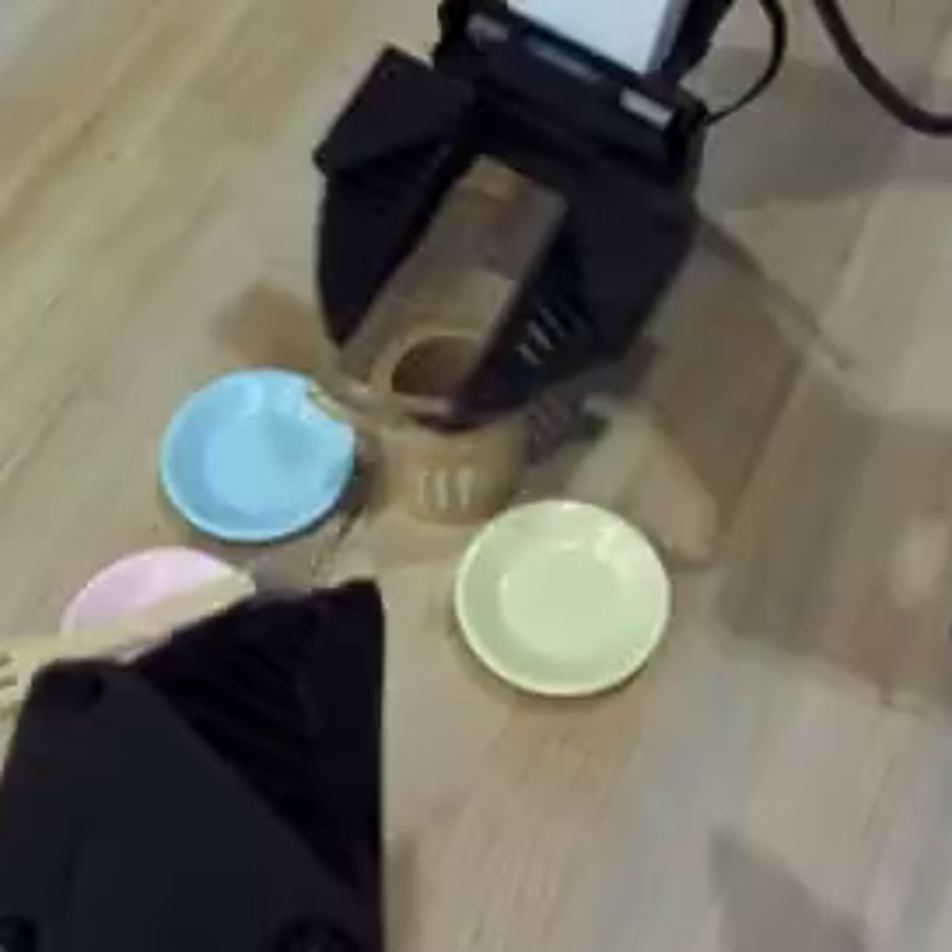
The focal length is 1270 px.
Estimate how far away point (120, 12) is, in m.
0.649
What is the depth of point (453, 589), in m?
0.494
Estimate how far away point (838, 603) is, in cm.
48.2
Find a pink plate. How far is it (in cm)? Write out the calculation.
Pixel: (159, 572)
Edges: (65, 611), (208, 554)
Size in pixels = sqrt((208 - 65)^2 + (611 - 554)^2) = 154 px
Actual size ≈ 5.9 cm
Depth = focal length * actual size / size in pixels = 1270 * 5.9 / 154 = 48.7 cm
